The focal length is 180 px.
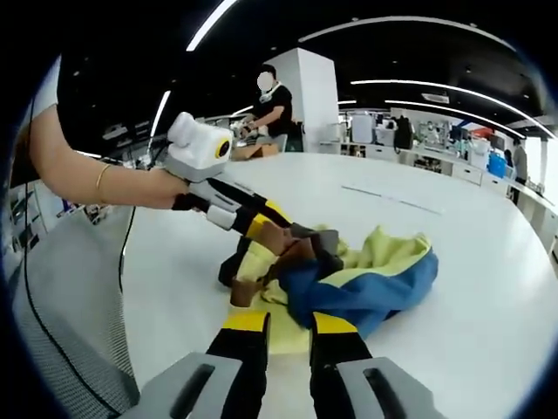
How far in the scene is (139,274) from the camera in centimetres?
23.7

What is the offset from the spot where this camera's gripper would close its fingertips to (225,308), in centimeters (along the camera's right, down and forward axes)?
(-7.7, 3.3, 4.9)

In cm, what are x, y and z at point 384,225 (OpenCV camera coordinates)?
(17.6, -0.1, 30.0)

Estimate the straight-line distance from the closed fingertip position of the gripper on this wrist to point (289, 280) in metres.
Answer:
0.029

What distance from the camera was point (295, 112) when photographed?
2.640 metres

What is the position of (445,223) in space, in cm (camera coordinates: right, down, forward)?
(33.3, -0.5, 28.2)

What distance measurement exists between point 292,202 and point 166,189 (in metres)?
0.290

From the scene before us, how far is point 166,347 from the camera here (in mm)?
129

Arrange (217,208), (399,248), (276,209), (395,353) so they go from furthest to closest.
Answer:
1. (276,209)
2. (217,208)
3. (399,248)
4. (395,353)

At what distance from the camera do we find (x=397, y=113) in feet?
14.066

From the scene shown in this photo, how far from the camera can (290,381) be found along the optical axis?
0.103m

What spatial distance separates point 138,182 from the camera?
17.5 cm

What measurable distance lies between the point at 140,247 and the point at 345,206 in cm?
46.9

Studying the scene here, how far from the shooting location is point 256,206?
227 millimetres

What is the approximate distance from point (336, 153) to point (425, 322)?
2994mm

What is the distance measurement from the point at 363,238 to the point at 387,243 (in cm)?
10.1

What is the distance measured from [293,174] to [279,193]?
225mm

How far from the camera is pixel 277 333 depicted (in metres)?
0.122

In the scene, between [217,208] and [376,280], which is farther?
[217,208]

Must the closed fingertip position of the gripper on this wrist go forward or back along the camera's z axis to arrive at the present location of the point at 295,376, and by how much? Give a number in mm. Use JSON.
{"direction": "back", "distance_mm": 22}

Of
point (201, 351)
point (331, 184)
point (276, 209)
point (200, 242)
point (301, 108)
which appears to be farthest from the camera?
point (301, 108)

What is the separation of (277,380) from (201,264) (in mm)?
200

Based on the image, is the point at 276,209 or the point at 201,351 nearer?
the point at 201,351

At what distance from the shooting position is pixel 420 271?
13.2 cm

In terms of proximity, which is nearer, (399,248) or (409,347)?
(409,347)

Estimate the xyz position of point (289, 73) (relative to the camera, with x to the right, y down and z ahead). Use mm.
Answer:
(57, -2544, 2303)

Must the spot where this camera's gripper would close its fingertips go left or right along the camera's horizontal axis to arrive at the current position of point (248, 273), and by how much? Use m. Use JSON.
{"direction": "left", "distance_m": 0.039}
